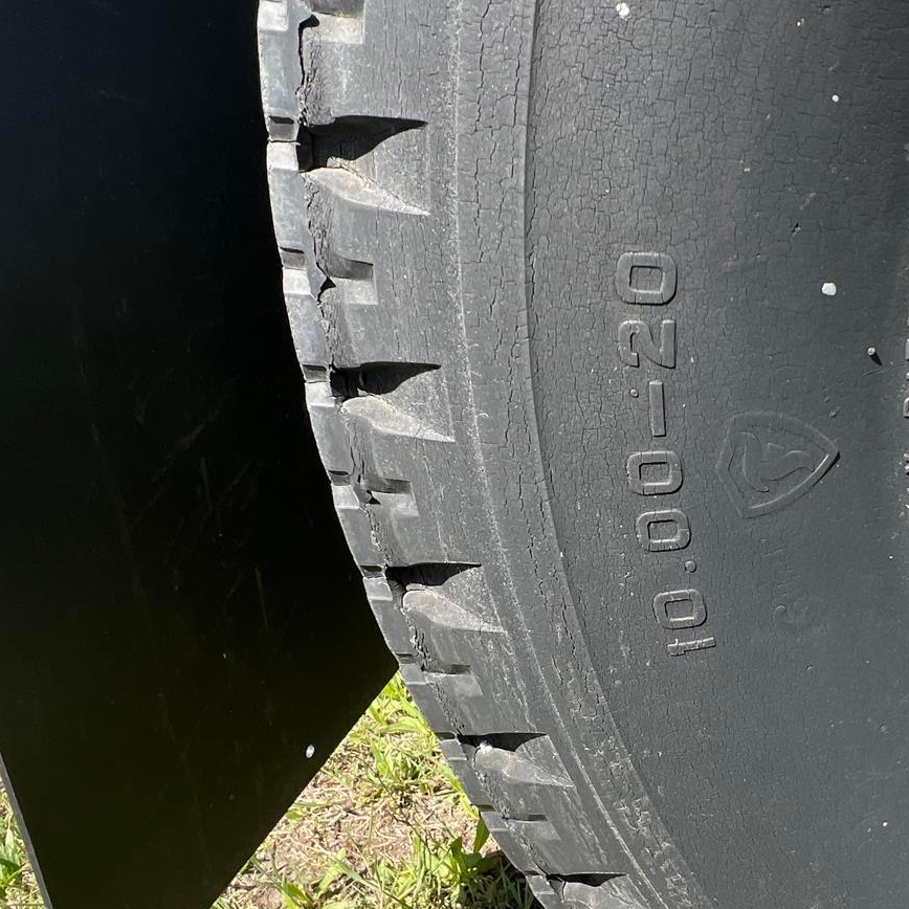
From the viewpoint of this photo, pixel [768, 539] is 499 mm away.
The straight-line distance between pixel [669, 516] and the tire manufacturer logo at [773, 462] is 44 mm.
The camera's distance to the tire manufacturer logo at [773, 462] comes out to 491 mm.
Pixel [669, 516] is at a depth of 491 mm.
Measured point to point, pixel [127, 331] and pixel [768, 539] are 329 mm apart.
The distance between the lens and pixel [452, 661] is 530 mm.
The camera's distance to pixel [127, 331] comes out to 619 mm.
